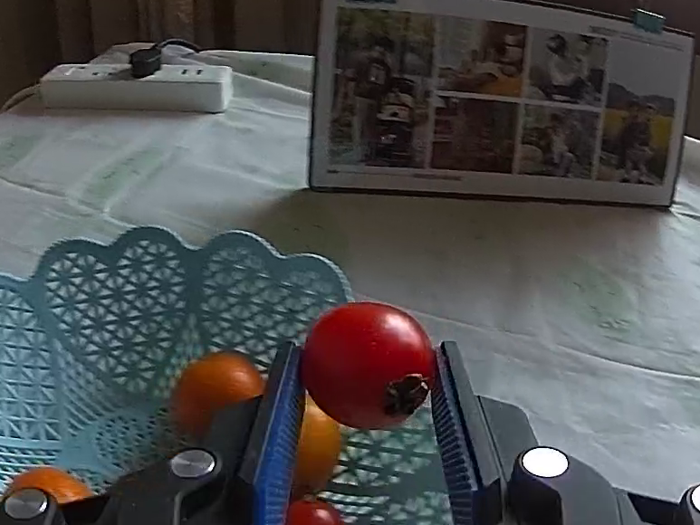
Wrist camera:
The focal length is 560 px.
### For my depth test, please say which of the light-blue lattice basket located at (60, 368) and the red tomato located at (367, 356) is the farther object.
the light-blue lattice basket

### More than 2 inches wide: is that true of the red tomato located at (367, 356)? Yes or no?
no

